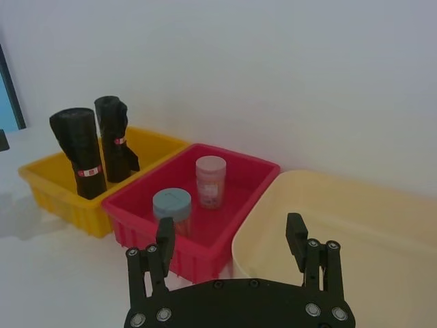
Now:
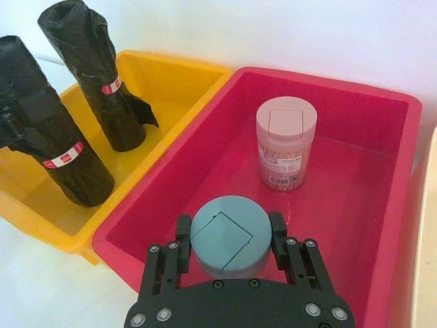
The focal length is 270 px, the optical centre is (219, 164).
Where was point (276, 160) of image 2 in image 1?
[204, 185]
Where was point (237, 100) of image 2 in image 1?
[190, 159]
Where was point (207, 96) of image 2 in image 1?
[173, 153]
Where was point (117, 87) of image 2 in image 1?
[122, 141]
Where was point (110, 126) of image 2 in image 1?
[111, 164]
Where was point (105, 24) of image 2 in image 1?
[126, 109]
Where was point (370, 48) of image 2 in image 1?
[258, 139]
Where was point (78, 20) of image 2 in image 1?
[114, 105]
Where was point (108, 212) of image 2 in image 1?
[111, 193]
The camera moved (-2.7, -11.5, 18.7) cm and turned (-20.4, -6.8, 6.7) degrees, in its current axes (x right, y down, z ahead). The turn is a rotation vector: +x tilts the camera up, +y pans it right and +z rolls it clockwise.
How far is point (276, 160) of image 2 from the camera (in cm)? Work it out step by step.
Same point in image 1: (204, 185)
Lens distortion: small
With the camera's turn undone = (204, 185) rotated by (20.4, 6.8, -6.7) degrees = (233, 87)
Shift in y = 87 - 160 = -73 px
Pixels from centre = 87 - 164 = -77 px
Depth = (focal length * move down - pixels from centre * move ahead) / shift = (270 * (-11.5) - (-77) * 18.7) / (-73) = (-3105 - (-1439.9)) / (-73) = -1665.1 / (-73) = 22.8 cm
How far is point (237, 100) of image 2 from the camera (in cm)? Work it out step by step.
Same point in image 1: (190, 159)
Lens distortion: small
With the camera's turn undone = (190, 159) rotated by (20.4, 6.8, -6.7) degrees = (215, 60)
Shift in y = 60 - 100 = -40 px
Pixels from centre = 60 - 164 = -104 px
Depth = (focal length * move down - pixels from centre * move ahead) / shift = (270 * (-11.5) - (-104) * 18.7) / (-40) = (-3105 - (-1944.8)) / (-40) = -1160.2 / (-40) = 29.0 cm
